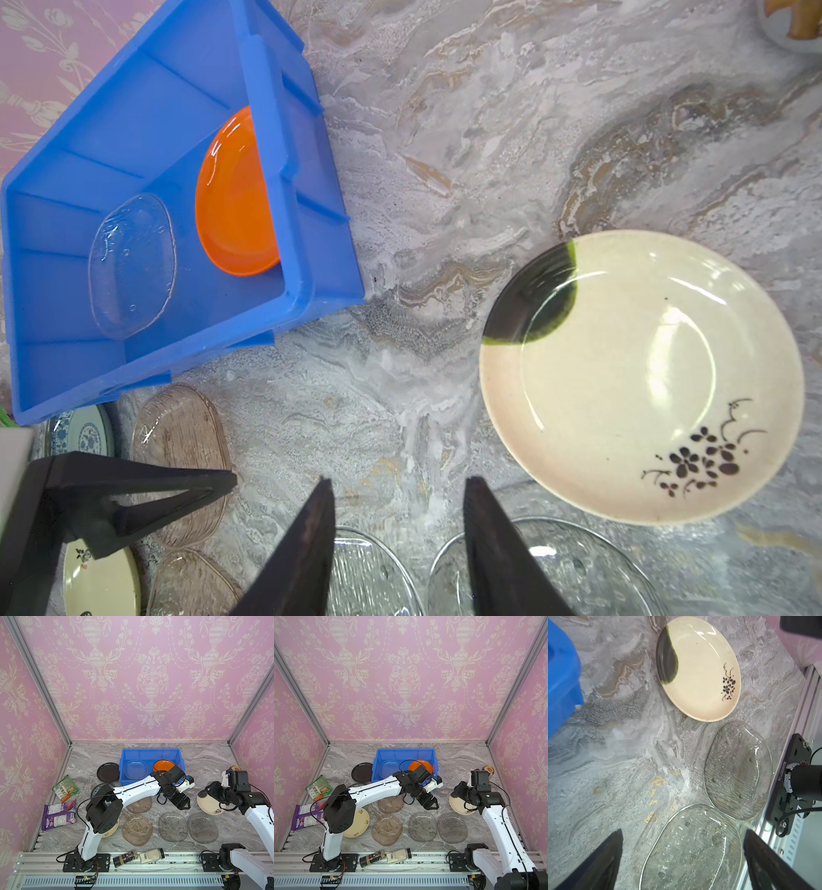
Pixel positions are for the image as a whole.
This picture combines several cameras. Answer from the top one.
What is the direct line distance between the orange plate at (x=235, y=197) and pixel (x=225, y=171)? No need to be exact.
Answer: Straight line: 0.03 meters.
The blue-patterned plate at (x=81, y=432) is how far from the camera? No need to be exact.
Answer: About 0.44 meters from the camera.
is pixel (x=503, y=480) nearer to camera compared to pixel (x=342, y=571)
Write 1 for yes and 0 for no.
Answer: 1
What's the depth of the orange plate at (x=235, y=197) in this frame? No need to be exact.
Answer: It's roughly 0.33 meters from the lens.
